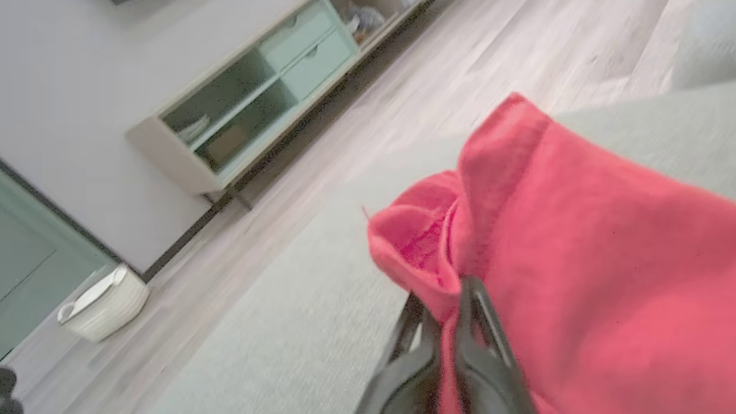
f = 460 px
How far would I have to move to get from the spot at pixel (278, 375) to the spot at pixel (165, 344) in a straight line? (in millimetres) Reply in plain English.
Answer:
Measured in 3D, the distance from the spot at pixel (278, 375) to the spot at pixel (165, 344) is 1427 millimetres.
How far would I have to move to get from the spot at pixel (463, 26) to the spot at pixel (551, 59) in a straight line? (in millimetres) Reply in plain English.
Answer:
Measured in 3D, the distance from the spot at pixel (463, 26) to the spot at pixel (551, 59) is 1035 millimetres.
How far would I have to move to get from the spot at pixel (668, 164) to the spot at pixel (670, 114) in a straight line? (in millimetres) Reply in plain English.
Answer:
Measured in 3D, the distance from the spot at pixel (668, 164) to the spot at pixel (670, 114) is 63 millimetres.
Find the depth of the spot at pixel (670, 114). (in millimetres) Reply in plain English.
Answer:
The spot at pixel (670, 114) has a depth from the camera of 281 millimetres.
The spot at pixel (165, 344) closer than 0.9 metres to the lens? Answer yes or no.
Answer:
no
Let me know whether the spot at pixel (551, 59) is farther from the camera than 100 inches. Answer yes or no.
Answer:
no
